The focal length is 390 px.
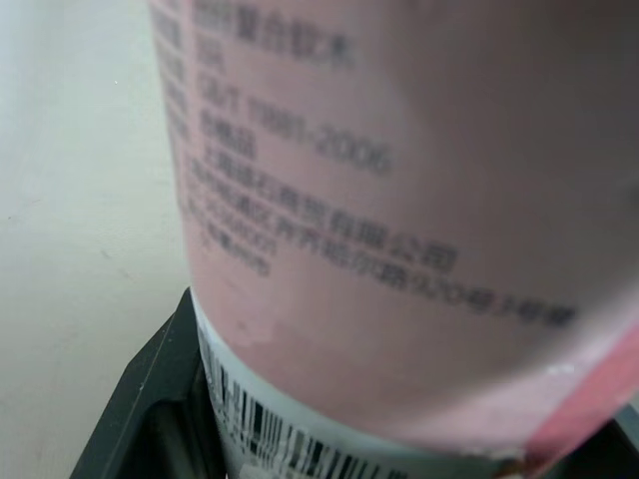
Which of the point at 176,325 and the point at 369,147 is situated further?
the point at 176,325

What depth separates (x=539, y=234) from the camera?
5.2cm

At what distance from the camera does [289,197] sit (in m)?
0.053

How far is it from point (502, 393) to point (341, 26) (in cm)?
5.7

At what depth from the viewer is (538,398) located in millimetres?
62

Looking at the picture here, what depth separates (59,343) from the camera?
0.109m

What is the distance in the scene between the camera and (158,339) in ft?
0.224

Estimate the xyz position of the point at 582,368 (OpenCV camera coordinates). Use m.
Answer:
(0.042, 0.021, 0.063)

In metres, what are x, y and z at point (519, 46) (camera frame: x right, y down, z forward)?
(0.023, -0.023, 0.046)

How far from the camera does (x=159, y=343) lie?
6.7cm

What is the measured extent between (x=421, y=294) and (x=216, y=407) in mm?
39

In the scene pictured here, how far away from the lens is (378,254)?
5.2 centimetres

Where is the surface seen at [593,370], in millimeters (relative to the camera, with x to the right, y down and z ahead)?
(45, 21, 64)

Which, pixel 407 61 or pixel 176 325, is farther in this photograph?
pixel 176 325

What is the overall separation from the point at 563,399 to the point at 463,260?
0.033 metres

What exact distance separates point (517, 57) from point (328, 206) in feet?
0.094

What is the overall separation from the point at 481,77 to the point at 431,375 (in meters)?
0.040

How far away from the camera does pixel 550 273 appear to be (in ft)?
0.179

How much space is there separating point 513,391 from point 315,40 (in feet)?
0.192

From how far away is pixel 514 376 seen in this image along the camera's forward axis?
0.197ft
